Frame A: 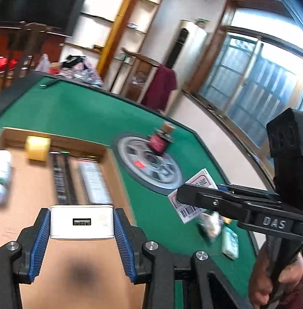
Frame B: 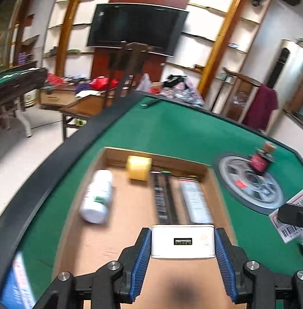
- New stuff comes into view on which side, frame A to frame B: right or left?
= left
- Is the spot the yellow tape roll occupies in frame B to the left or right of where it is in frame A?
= right
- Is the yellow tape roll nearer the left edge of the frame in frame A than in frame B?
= yes
